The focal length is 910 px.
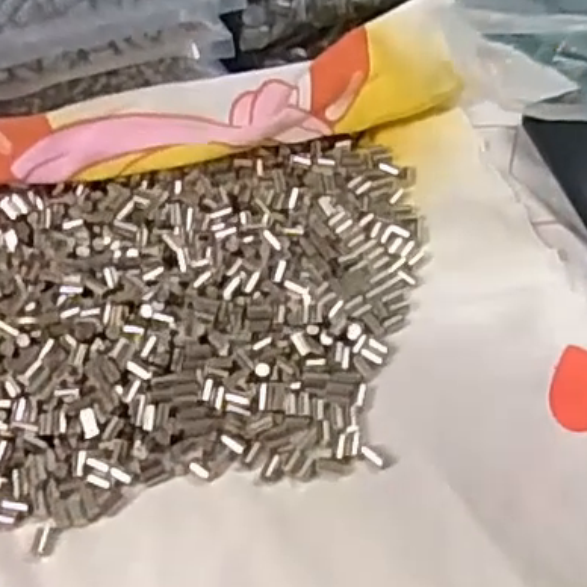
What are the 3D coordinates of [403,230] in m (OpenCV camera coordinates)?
(0.054, -0.031, 0.446)

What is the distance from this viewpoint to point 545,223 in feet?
1.453

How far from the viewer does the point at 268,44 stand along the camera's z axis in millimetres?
488

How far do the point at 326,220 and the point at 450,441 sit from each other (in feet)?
0.412

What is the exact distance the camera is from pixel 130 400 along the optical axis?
0.393 metres

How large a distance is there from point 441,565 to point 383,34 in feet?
0.889

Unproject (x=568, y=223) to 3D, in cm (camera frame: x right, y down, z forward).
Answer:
(13.6, -3.5, 44.2)

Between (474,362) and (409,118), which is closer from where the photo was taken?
(474,362)

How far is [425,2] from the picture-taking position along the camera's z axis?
0.475 m

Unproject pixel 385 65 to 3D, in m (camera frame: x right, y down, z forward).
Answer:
(0.049, -0.122, 0.476)

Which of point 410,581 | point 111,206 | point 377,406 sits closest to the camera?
point 410,581

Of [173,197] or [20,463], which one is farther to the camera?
[173,197]

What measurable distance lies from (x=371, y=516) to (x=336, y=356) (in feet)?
0.236

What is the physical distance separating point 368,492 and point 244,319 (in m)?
0.093

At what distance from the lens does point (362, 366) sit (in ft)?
1.328

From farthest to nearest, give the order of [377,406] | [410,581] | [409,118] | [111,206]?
[409,118] > [111,206] > [377,406] > [410,581]

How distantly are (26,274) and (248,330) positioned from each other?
10.5 cm

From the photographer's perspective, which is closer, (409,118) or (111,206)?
(111,206)

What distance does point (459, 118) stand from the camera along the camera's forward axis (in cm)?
48.4

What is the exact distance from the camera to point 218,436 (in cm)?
38.8

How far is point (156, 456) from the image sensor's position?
1.265 ft

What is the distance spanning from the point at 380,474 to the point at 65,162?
0.206 meters

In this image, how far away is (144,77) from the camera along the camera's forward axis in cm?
46.8
